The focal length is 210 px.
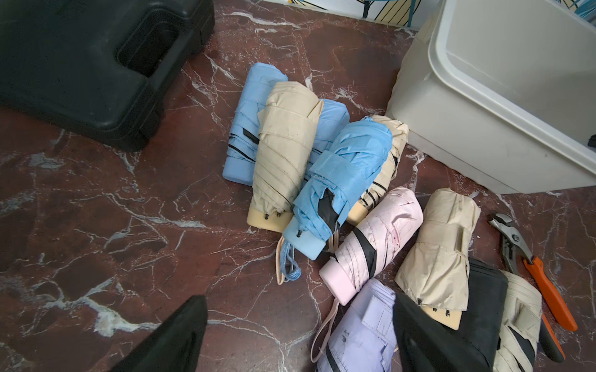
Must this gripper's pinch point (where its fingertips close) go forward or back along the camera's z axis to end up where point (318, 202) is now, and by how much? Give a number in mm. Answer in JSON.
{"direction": "forward", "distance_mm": 114}

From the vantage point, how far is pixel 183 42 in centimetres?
26.5

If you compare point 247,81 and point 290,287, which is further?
point 247,81

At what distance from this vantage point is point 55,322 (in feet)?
0.670

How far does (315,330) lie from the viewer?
0.838 ft

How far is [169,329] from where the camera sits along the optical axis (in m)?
0.072

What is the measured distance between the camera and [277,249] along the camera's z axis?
0.243 meters

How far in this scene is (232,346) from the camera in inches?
9.12

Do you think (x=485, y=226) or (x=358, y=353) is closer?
(x=358, y=353)

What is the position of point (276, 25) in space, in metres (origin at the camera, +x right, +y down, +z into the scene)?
(-0.037, -0.262, 0.365)

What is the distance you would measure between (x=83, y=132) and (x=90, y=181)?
52 millimetres

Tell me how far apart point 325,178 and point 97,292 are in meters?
0.262

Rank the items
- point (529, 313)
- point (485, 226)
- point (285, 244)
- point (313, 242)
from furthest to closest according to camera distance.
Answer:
point (485, 226), point (529, 313), point (285, 244), point (313, 242)

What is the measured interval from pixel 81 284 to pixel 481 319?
464 mm

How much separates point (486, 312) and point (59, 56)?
55.0cm

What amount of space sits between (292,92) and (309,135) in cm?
4.9

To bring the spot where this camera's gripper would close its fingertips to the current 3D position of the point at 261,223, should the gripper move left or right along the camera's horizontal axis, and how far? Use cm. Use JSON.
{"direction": "left", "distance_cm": 4.0}

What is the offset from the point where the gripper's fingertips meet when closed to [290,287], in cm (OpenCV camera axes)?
(-0.9, 7.0, 16.6)

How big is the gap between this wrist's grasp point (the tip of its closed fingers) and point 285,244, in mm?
148

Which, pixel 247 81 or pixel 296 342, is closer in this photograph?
pixel 296 342

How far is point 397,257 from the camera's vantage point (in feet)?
1.000

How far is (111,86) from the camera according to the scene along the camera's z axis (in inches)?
8.24

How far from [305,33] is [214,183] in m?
0.301

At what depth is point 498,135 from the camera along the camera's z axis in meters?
0.250

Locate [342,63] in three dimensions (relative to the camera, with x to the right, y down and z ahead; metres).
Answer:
(0.082, -0.206, 0.378)

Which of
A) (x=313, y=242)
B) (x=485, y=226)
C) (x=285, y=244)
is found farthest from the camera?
(x=485, y=226)

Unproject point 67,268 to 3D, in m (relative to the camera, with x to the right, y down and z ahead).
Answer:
(-0.239, 0.081, 0.216)
